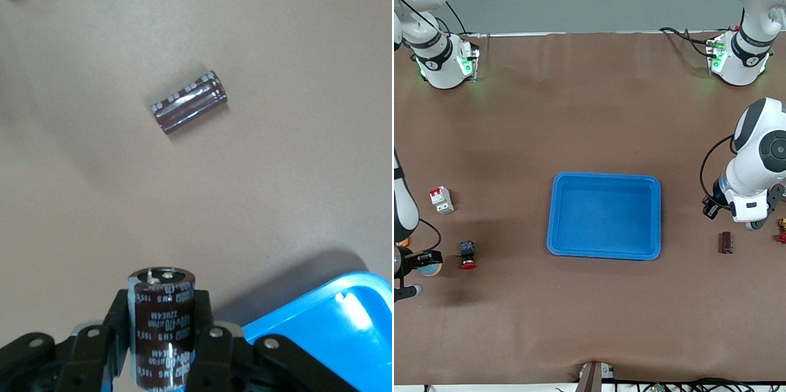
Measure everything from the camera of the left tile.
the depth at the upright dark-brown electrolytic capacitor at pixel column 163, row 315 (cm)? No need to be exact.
Roughly 13 centimeters
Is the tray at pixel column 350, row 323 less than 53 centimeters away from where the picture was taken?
Yep
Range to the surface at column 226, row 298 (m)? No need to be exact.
Roughly 0.33 meters
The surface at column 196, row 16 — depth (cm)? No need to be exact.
Roughly 28 centimeters
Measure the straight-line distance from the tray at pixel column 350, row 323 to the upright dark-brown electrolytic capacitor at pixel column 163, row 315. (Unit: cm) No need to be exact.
Roughly 27 centimeters
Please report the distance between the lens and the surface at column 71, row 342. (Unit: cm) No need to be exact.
Roughly 12 centimeters
